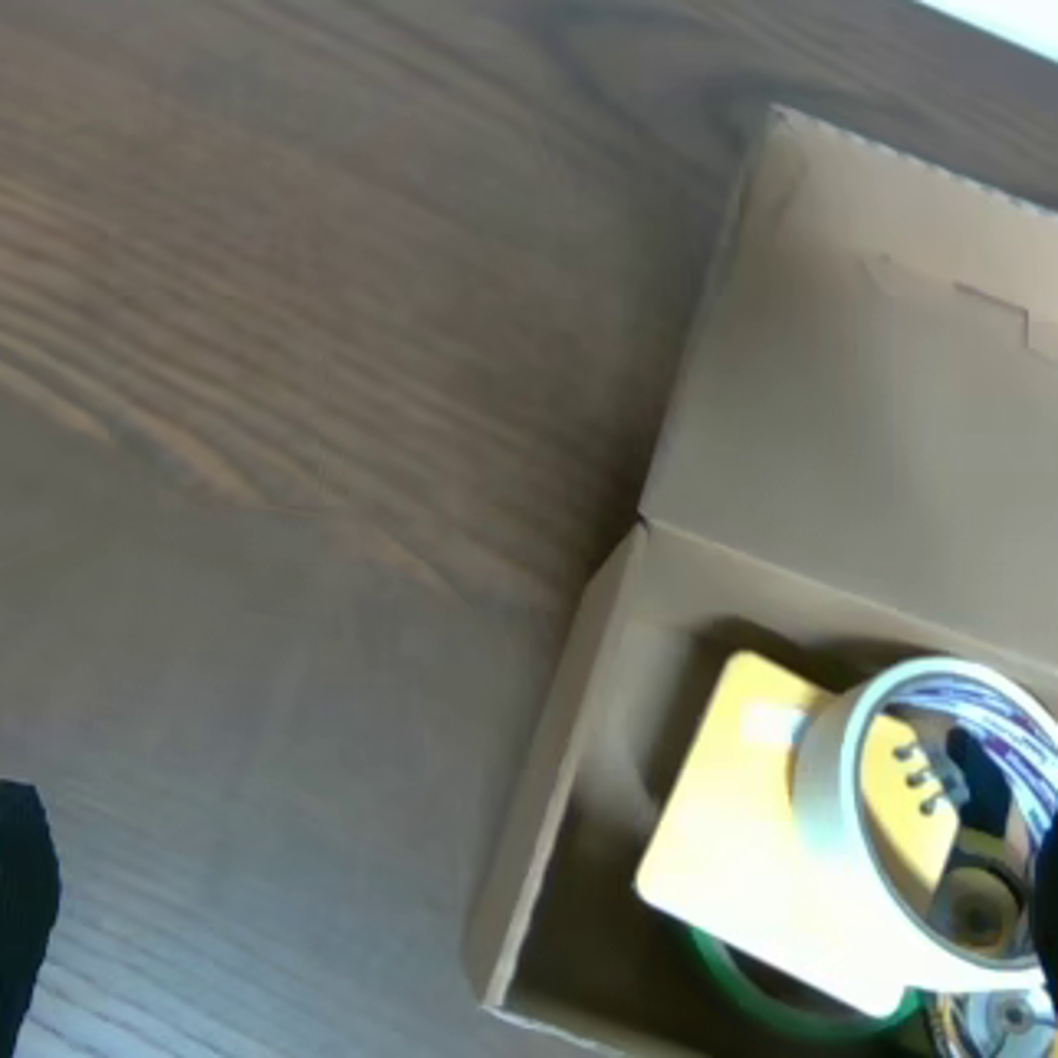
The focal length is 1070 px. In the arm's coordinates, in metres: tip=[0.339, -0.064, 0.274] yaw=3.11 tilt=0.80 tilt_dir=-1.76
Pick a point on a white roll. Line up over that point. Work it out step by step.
White roll: pixel (924, 796)
Spot straight below the gripper: (398, 832)
Error right in the picture ≈ 0.135 m
Error up in the picture ≈ 0.011 m
Picture right, in the arm's axes = (cos(yaw), sin(yaw)) = (cos(3.11), sin(3.11)) = (-1.000, 0.032)
Picture up, in the arm's axes = (-sin(yaw), cos(yaw)) = (-0.032, -1.000)
Move = error right × picture right + error up × picture up = 0.135 × (-1.000, 0.032) + 0.011 × (-0.032, -1.000) = (-0.135, -0.007) m
Target = tip + move = (0.339, -0.064) + (-0.135, -0.007) = (0.204, -0.071) m
Length of the move = √((-0.135)² + (-0.007)²) = 0.135 m
Lined up already (within 0.02 m)? 0.135 ≥ 0.02, so no
